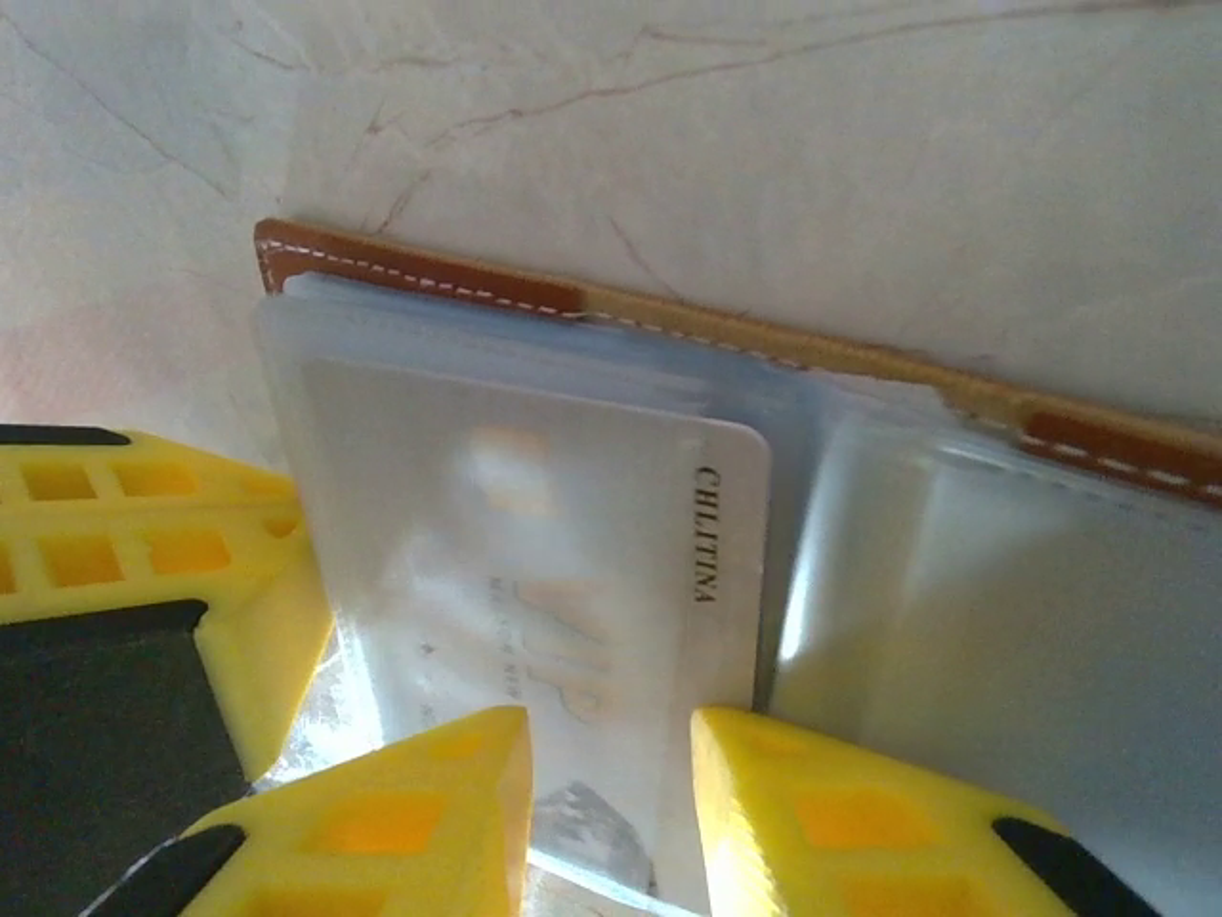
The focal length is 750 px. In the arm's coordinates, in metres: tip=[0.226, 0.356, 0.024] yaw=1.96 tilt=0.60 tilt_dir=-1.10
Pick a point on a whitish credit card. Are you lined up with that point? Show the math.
Whitish credit card: pixel (575, 554)
Spot straight below the gripper: (631, 723)
Error right in the image ≈ -0.008 m
Error up in the image ≈ 0.024 m
Image right, in the arm's axes = (cos(yaw), sin(yaw)) = (cos(1.96), sin(1.96)) = (-0.379, 0.925)
Image up, in the arm's axes = (-sin(yaw), cos(yaw)) = (-0.925, -0.379)
Move = error right * image right + error up * image up = -0.008 * (-0.379, 0.925) + 0.024 * (-0.925, -0.379) = (-0.019, -0.016) m
Target = tip + move = (0.226, 0.356) + (-0.019, -0.016) = (0.207, 0.340) m
Length of the move = sqrt((-0.019)^2 + (-0.016)^2) = 0.025 m
Lined up (within 0.02 m)? 0.025 >= 0.02, so no
